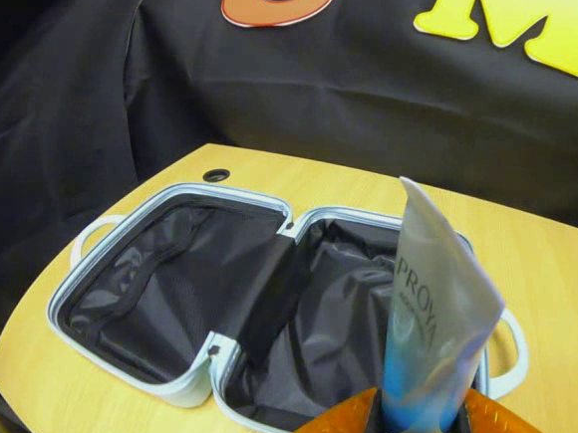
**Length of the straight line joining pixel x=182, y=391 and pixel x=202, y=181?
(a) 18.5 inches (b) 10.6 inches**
a

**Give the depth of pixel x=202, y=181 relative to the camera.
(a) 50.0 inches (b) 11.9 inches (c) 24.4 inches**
c

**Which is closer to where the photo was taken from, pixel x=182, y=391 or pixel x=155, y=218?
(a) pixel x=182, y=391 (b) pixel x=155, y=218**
a

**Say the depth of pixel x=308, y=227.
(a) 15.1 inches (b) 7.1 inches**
a

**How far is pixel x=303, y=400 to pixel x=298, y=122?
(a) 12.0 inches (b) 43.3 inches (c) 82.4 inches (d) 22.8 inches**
d

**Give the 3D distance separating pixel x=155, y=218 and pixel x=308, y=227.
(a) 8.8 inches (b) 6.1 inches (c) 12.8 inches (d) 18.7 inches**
a

